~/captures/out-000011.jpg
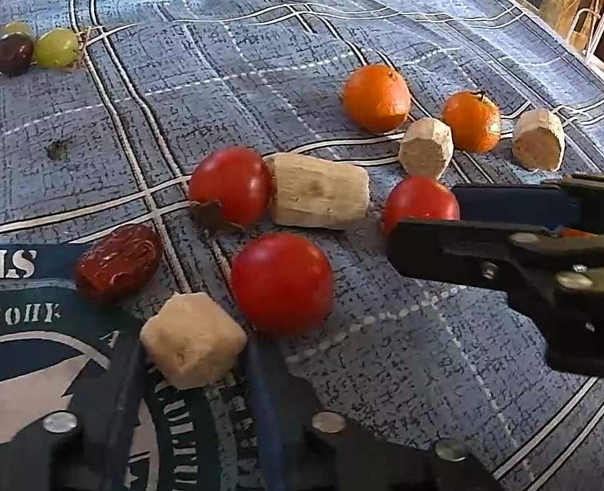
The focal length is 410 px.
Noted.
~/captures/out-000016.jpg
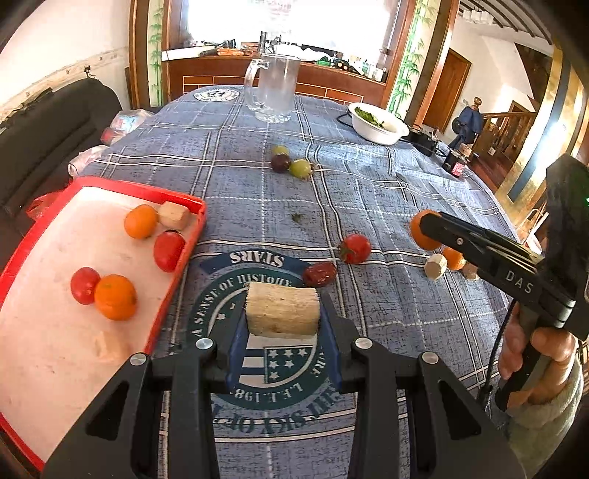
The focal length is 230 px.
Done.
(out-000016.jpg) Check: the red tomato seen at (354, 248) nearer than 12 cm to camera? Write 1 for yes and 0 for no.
0
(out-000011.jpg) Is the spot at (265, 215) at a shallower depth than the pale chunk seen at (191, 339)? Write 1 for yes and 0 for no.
0
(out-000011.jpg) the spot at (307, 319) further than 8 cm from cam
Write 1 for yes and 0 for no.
1
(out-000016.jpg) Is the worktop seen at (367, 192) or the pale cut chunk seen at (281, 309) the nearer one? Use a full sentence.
Weighing the worktop seen at (367, 192) against the pale cut chunk seen at (281, 309) for camera distance, the nearer is the pale cut chunk.
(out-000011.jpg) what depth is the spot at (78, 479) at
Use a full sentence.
Measured from the camera, the spot at (78, 479) is 6 cm away.
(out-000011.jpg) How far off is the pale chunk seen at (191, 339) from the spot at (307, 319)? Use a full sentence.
As the crow flies, the spot at (307, 319) to the pale chunk seen at (191, 339) is 3 cm.
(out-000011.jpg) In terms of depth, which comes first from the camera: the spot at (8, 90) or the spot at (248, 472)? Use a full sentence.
In the comparison between the spot at (8, 90) and the spot at (248, 472), the closer to the camera is the spot at (248, 472).
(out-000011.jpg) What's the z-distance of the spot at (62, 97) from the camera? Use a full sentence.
The spot at (62, 97) appears at a camera distance of 18 cm.
